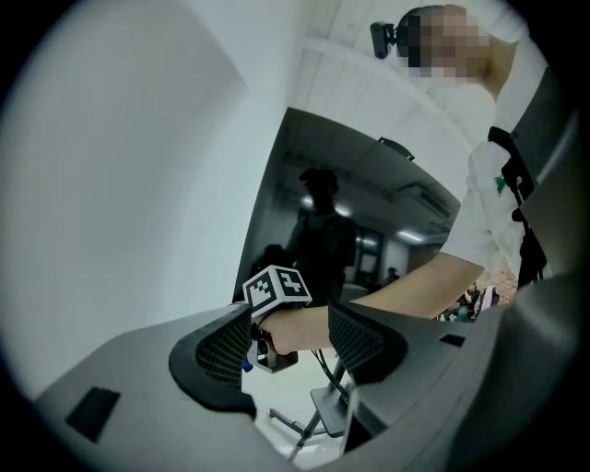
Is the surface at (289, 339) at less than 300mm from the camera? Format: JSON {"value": true}
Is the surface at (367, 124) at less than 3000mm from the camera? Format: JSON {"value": true}
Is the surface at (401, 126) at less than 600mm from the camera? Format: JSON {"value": false}
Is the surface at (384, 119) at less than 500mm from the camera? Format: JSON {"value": false}
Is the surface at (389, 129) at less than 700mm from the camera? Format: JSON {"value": false}
